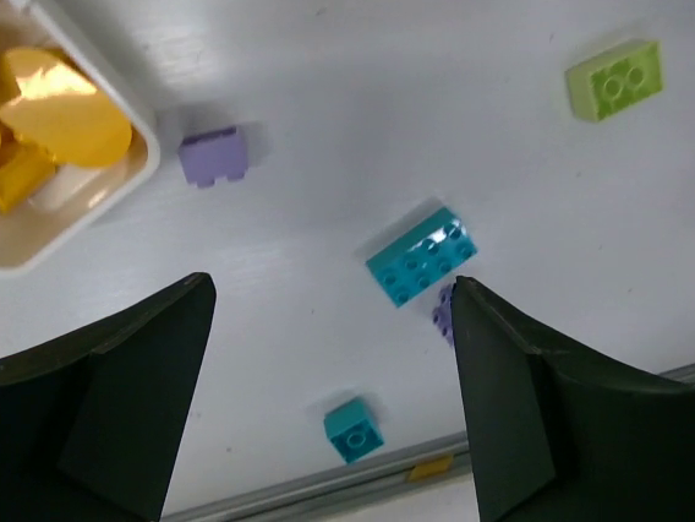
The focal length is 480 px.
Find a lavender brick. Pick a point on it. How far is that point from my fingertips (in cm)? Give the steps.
Where the fingertips would meet: pixel (324, 286), depth ~ 14.9 cm
Lavender brick: pixel (213, 156), depth ~ 24.0 cm
Ahead = object depth - fingertip depth = 24.0 - 14.9 = 9.1 cm
Right of the fingertips ~ -5.9 cm
Down from the fingertips ~ -5.5 cm
Straight-line distance = sqrt(ahead**2 + right**2 + down**2) = sqrt(9.1**2 + (-5.9)**2 + (-5.5)**2) = 12.2 cm
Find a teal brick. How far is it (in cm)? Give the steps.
Position in the image: (422, 255)
Edge pixels: (381, 285), (462, 227)
Size in the image = sqrt((462 - 381)**2 + (285 - 227)**2) = 100 px
Actual size ~ 6.1 cm
Depth = focal length * actual size / size in the image = 480 * 6.1 / 100 = 29.3 cm
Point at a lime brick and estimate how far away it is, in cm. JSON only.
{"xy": [614, 80], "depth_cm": 28.2}
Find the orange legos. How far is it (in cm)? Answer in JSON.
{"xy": [1, 130], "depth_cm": 22.1}
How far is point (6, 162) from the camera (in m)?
0.225
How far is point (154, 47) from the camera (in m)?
0.244
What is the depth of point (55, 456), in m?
0.073
